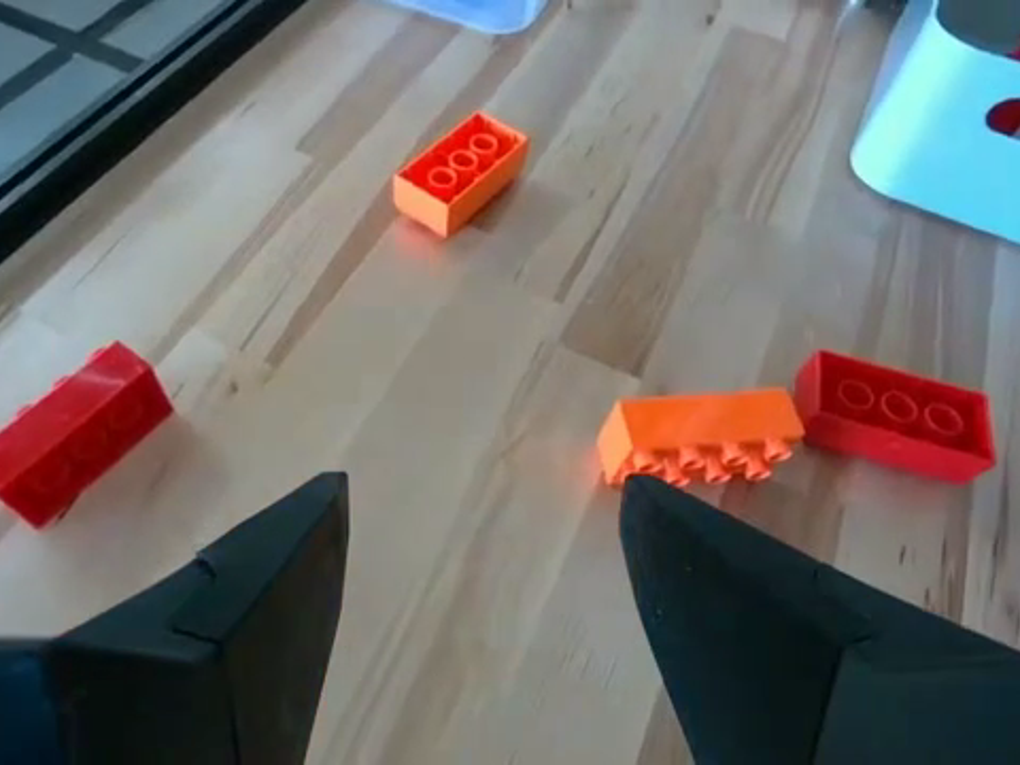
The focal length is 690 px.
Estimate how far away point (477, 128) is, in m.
0.342
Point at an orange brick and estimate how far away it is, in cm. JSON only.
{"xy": [700, 434], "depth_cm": 23.8}
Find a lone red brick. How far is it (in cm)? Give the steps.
Pixel: (64, 432)
Edge pixels: (42, 398), (106, 468)
Size in the image = √((106 − 42)² + (468 − 398)²) = 95 px
Real size ≈ 3.3 cm
Distance from the camera = focal length × real size ÷ size in the image = 690 × 3.3 ÷ 95 = 24.0 cm
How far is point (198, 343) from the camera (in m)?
0.285
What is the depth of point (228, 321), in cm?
29.1
